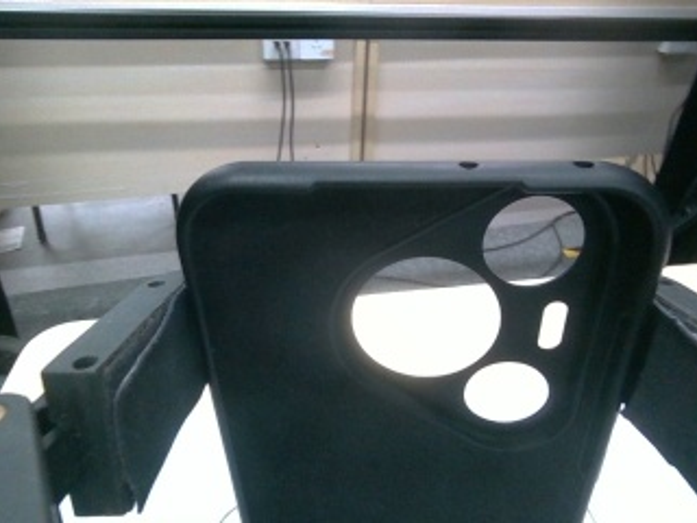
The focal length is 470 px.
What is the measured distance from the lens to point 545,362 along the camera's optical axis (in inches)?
3.46

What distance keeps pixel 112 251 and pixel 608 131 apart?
5.471ft

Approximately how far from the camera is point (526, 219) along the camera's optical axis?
176.5 cm

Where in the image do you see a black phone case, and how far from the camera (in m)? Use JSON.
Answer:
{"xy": [417, 360], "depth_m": 0.276}

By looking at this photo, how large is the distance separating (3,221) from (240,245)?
2022 millimetres

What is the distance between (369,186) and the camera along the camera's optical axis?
0.073 meters

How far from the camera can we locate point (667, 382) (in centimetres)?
7.6

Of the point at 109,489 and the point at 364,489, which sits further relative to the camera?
the point at 364,489

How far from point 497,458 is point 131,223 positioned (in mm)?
1795

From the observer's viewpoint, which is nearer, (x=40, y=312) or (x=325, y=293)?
(x=325, y=293)

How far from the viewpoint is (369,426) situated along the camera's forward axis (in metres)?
0.090

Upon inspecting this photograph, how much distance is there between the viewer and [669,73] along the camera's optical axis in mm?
1434

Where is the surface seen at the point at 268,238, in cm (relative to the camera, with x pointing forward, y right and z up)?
(7.7, -1.3, 0.4)

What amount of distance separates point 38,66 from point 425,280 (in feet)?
3.691

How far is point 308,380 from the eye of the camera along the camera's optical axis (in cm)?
8.6

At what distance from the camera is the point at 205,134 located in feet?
4.029

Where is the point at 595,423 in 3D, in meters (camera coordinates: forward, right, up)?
(0.089, 0.047, -0.031)

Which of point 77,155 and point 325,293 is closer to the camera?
point 325,293
